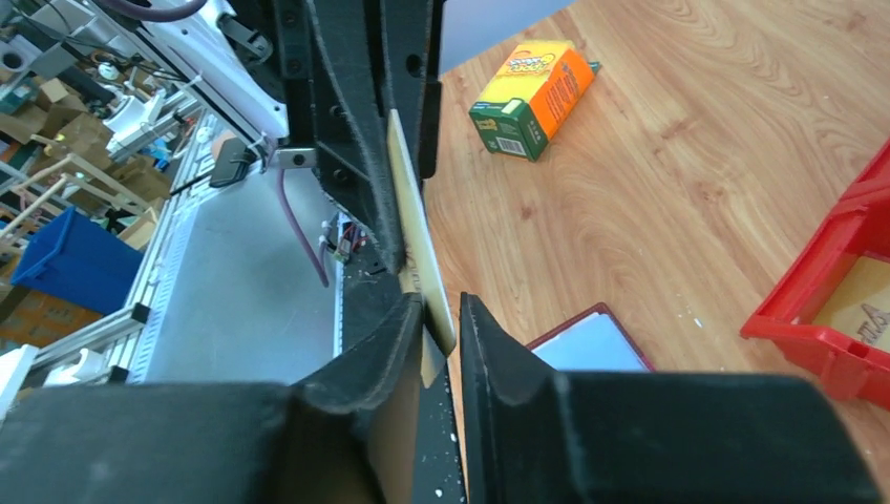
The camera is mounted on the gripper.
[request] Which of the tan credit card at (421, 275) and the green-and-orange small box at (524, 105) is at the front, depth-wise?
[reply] I'd say the tan credit card.
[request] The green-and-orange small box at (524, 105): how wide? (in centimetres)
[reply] It's about 9.5 cm across.
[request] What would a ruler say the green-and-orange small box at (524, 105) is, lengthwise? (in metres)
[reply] I make the green-and-orange small box at (524, 105) about 0.146 m.
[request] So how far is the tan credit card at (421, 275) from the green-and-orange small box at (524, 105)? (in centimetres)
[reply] Close to 37.8 cm.
